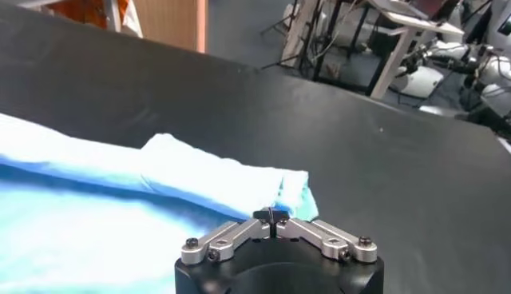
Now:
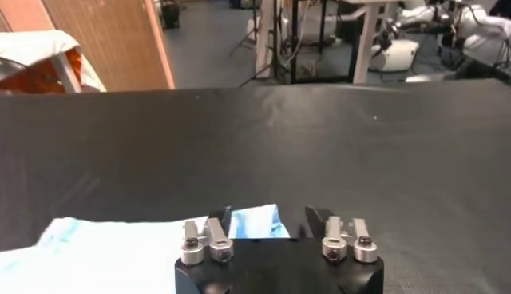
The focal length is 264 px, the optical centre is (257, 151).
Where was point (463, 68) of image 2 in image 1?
[476, 112]
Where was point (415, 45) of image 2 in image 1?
[440, 77]
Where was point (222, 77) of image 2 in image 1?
[248, 53]
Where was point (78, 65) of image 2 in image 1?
[124, 6]
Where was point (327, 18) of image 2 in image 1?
[364, 25]
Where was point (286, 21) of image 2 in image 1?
[324, 16]
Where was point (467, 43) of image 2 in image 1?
[486, 90]
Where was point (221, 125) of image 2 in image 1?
[256, 101]
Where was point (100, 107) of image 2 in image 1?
[156, 56]
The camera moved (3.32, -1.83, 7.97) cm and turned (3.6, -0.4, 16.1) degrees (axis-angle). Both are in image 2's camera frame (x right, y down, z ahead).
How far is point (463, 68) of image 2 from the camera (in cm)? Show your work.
In image 1: (476, 112)
Lens distortion: small
Without the rotation = (476, 112) rotated by (-3.6, 0.4, -16.1) degrees = (459, 70)
Disparity in x = 459 − 463 = -4 px, too small to triangulate
Estimated depth ≈ 166.6 cm
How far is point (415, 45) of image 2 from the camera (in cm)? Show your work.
In image 1: (440, 77)
Lens distortion: small
Without the rotation = (440, 77) rotated by (-3.6, 0.4, -16.1) degrees = (414, 47)
Disparity in y = 47 − 45 = 2 px, too small to triangulate
Estimated depth ≈ 241.2 cm
